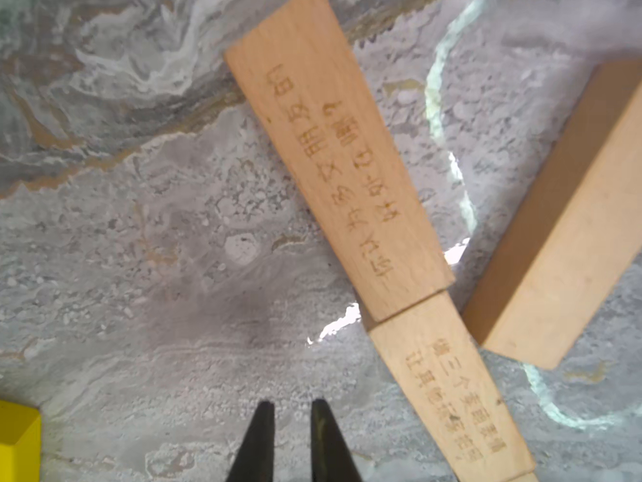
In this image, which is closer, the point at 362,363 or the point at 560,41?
the point at 560,41

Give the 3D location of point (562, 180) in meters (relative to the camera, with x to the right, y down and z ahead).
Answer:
(0.062, -0.015, 0.089)

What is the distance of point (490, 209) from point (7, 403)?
178 millimetres

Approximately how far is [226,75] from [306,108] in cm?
2.6

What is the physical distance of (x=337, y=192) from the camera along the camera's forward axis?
0.080 metres

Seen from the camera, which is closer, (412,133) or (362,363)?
(412,133)

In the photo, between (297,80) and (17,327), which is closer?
(297,80)

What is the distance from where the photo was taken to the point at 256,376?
11.6cm

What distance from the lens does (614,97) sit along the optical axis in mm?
81

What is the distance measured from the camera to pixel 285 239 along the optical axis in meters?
0.098

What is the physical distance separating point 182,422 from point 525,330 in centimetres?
12.0

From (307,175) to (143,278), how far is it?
0.063m

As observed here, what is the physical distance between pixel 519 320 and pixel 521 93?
5.7cm

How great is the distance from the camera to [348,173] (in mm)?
78

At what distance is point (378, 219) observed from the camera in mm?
83

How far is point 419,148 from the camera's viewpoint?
0.300 feet

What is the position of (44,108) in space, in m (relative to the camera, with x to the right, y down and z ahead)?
(-0.075, -0.034, 0.080)

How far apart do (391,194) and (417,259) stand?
18mm

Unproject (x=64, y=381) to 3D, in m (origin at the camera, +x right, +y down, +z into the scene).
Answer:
(-0.094, 0.048, 0.112)

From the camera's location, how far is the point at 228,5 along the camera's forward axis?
0.249 ft

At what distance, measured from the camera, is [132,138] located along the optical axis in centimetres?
8.5
